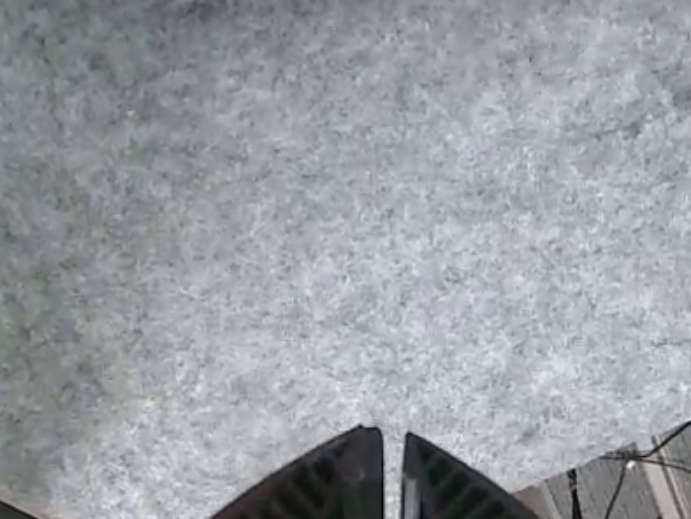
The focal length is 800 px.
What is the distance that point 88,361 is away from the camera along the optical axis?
9.51 inches

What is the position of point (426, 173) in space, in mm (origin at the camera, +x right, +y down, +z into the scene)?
(23, -24, 227)

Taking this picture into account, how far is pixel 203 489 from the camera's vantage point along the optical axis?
25.5 cm

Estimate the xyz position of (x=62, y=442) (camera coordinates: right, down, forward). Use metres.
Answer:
(-0.086, 0.056, 0.249)

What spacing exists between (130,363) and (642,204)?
158mm

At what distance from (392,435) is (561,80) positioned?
4.67 inches

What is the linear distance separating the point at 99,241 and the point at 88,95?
1.55 inches

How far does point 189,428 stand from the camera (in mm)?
248

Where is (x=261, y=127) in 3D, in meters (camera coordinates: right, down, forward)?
(-0.023, -0.036, 0.222)

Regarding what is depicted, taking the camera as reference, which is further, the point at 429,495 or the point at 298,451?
the point at 298,451

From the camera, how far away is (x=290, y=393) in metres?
0.245

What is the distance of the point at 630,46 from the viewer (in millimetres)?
217

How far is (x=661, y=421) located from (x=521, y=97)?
0.116m

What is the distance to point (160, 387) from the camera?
244mm

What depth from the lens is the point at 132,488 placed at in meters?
0.254

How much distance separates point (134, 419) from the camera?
24.7cm

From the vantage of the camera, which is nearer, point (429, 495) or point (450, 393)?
point (429, 495)

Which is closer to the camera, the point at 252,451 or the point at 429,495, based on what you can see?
the point at 429,495

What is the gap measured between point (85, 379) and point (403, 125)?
120 millimetres

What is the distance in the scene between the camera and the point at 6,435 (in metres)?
0.248

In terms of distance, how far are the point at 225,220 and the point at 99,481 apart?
94mm
